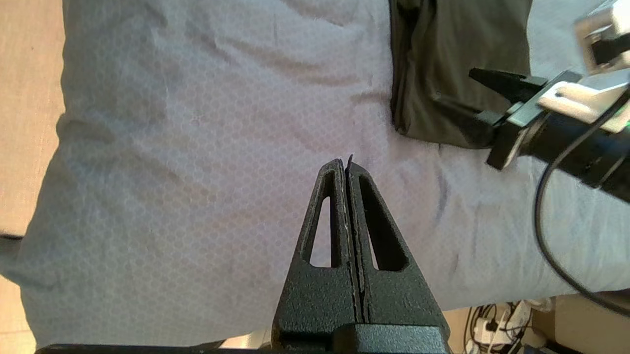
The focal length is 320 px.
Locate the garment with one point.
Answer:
(442,59)

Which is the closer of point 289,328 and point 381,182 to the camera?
point 289,328

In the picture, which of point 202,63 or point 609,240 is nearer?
point 202,63

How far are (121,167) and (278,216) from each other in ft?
0.424

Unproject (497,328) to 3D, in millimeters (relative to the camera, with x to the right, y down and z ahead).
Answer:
(726, 589, 1244)

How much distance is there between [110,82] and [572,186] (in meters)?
0.659

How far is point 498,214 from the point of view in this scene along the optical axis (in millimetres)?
439

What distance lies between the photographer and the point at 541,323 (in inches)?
52.45

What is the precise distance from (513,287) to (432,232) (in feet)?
0.723

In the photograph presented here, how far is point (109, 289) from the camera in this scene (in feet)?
0.808

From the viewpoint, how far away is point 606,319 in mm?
1126

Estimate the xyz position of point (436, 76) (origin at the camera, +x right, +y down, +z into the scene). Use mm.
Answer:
(142, -119, 366)

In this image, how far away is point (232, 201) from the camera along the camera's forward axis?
26.6 cm

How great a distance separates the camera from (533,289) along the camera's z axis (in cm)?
51.7

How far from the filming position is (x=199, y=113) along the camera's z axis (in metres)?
0.253

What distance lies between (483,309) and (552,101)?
1192mm

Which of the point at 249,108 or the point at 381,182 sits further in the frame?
the point at 381,182

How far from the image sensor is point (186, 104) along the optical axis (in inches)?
9.79
